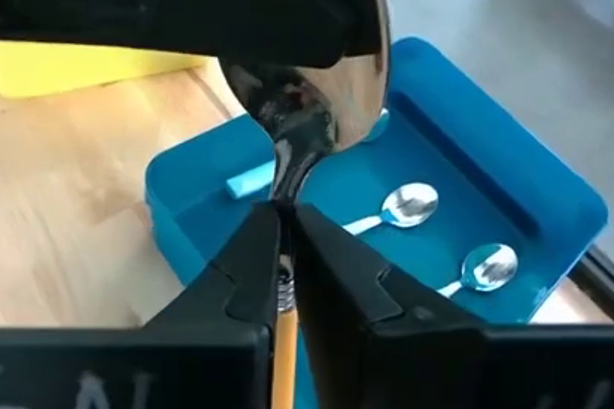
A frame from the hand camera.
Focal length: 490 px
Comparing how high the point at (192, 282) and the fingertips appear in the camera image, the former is lower.
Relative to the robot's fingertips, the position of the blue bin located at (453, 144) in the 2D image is higher.
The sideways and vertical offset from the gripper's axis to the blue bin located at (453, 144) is 154 millimetres right and 81 millimetres down.
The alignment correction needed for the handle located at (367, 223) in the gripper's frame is 71 millimetres right and 114 millimetres down.
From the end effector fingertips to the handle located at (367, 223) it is 241 millimetres.
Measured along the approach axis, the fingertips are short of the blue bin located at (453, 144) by 267 millimetres.
